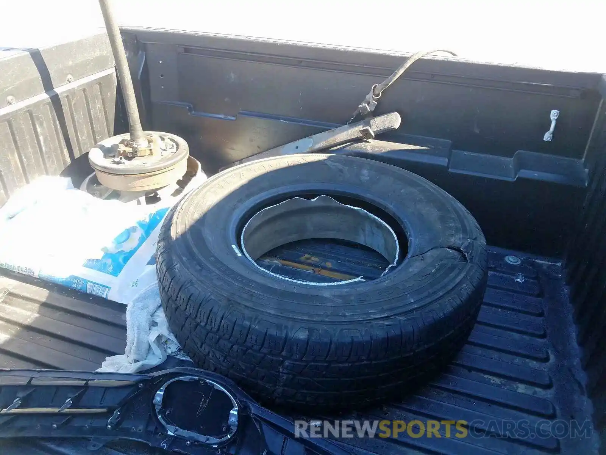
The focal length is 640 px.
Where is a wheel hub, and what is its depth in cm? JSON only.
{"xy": [139, 161], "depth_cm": 201.5}
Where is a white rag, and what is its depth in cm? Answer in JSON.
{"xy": [145, 334], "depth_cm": 158.6}
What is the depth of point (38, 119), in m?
1.91
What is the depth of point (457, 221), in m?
1.67
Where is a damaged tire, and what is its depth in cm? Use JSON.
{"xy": [312, 314], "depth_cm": 137.7}
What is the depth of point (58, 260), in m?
1.81
